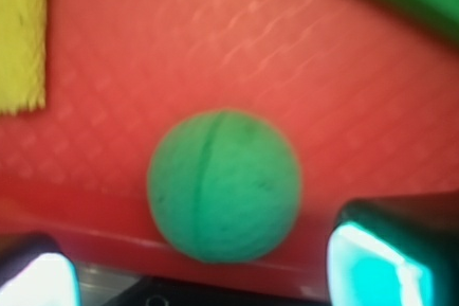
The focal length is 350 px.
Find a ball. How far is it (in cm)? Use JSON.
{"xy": [223, 185], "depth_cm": 7.6}
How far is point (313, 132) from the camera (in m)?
0.11
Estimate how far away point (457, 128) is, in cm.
11.0
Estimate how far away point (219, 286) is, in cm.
9.3
